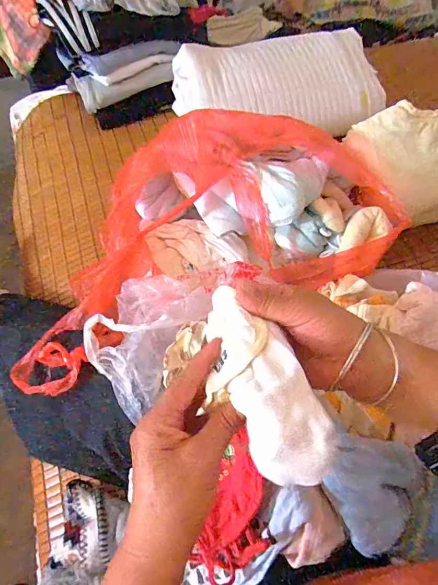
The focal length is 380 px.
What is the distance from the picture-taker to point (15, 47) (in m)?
0.971

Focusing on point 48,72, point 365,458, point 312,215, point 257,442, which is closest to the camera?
point 257,442

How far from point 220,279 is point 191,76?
0.485 meters

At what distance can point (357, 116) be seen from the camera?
2.651 ft

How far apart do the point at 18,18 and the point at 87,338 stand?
94.9cm

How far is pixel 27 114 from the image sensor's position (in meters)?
0.995

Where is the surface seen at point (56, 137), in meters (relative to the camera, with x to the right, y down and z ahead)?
(-0.380, -0.362, 0.890)

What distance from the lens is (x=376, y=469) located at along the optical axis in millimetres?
343

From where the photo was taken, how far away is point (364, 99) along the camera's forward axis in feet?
2.627

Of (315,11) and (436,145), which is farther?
(315,11)

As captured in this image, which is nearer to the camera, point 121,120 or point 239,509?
point 239,509

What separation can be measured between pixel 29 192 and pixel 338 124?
685mm

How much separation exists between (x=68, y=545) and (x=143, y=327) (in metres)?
0.322

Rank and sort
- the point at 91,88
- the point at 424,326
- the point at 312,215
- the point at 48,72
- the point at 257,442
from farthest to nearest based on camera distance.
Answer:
the point at 48,72
the point at 91,88
the point at 312,215
the point at 424,326
the point at 257,442

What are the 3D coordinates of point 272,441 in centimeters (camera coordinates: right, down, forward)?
(3.5, 9.7, 24.8)

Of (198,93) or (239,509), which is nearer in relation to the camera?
(239,509)

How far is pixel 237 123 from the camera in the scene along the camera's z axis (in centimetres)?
54.1

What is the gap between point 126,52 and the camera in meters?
0.799

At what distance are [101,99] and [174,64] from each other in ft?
0.581

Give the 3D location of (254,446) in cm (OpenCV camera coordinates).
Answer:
(2.4, 10.3, 25.4)

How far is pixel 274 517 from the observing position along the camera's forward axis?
34.9 cm

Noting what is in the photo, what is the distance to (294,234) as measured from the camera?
0.550m

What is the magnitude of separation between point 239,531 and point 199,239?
1.284 ft
